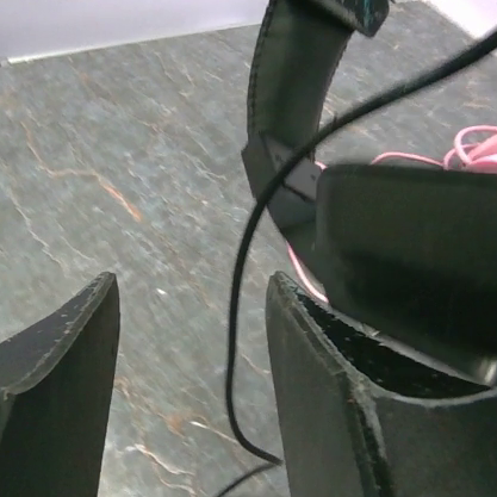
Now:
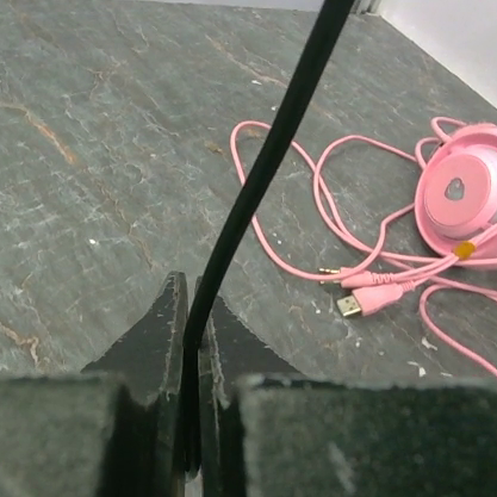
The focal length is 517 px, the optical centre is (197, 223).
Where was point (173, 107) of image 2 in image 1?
[219, 150]
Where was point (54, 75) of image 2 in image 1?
[116, 135]
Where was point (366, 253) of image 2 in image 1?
hidden
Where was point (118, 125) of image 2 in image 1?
[173, 177]
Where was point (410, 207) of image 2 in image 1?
hidden
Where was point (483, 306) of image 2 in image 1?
out of view
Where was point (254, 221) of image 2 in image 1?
[293, 255]
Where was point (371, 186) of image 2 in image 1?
hidden
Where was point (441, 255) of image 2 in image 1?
hidden
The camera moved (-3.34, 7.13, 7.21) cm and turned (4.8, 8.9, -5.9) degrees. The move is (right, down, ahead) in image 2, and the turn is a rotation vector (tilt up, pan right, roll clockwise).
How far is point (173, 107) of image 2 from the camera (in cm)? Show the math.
In image 1: (219, 150)
Lens distortion: small
Without the rotation = (219, 150) rotated by (-4.8, -8.9, 5.9) degrees = (144, 192)
Shift in y = 192 - 107 = 85 px
Pixels from centre = 192 - 223 = -31 px
Depth = (focal length * move down - pixels from centre * move ahead) / shift = (517 * 7.13 - (-31) * 7.21) / 85 = (3686.21 - (-223.51)) / 85 = 3909.72 / 85 = 46.0 cm
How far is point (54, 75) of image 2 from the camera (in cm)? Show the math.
In image 1: (116, 135)
Lens distortion: small
Without the rotation = (116, 135) rotated by (-4.8, -8.9, 5.9) degrees = (40, 164)
Shift in y = 164 - 75 = 89 px
Pixels from centre = 164 - 223 = -59 px
Depth = (focal length * move down - pixels from centre * move ahead) / shift = (517 * 7.13 - (-59) * 7.21) / 89 = (3686.21 - (-425.39)) / 89 = 4111.6 / 89 = 46.2 cm
